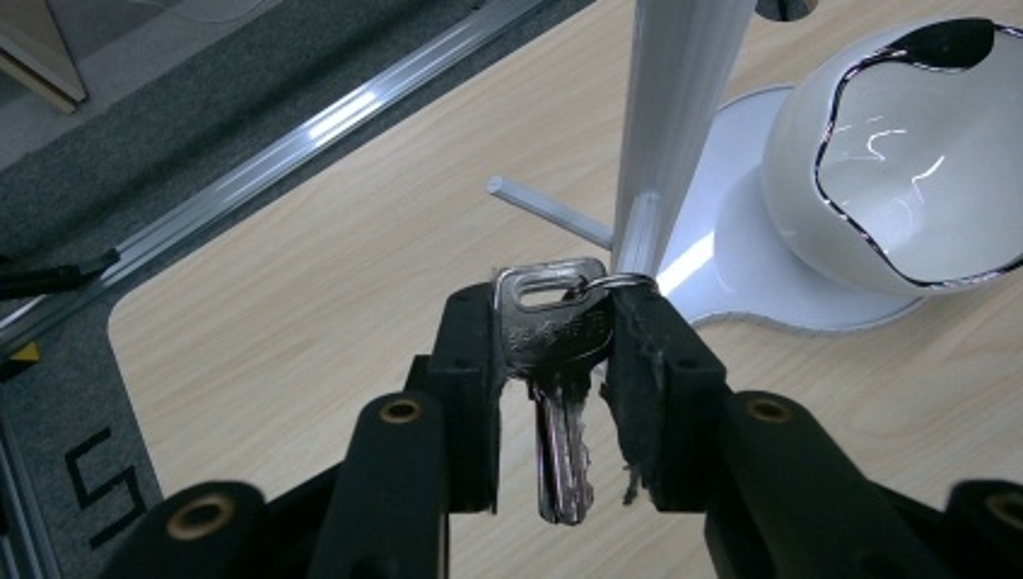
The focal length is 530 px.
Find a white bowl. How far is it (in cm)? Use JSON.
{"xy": [893, 155], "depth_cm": 30.8}
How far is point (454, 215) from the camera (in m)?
0.37
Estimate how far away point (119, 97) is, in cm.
128.7
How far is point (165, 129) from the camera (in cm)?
124.2
